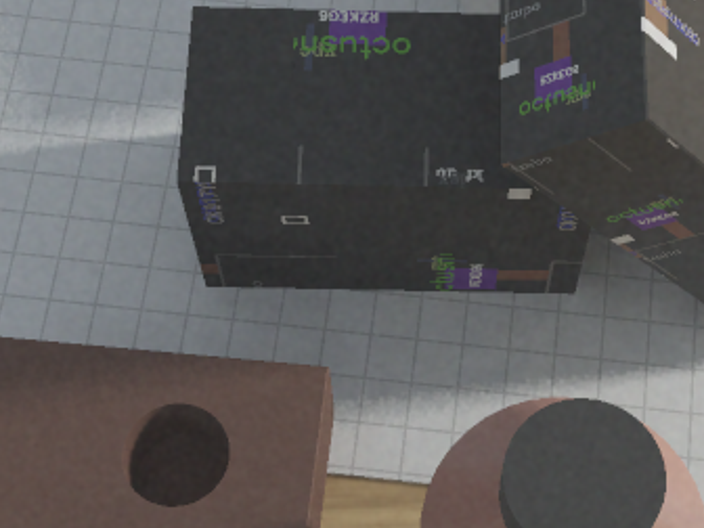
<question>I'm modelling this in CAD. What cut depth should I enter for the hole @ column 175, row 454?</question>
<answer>2.3cm</answer>
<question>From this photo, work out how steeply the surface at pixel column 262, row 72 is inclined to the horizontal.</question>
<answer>0°</answer>
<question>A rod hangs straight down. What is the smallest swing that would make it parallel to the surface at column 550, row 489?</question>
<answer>90°</answer>
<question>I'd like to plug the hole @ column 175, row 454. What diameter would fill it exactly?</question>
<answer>2.6cm</answer>
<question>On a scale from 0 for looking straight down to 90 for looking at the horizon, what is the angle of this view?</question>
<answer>24°</answer>
